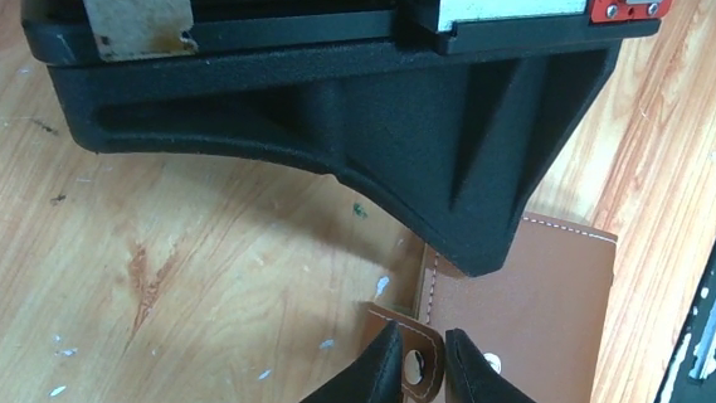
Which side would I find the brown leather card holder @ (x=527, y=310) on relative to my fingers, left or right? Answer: right
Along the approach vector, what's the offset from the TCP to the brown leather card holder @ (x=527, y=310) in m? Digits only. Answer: 0.023
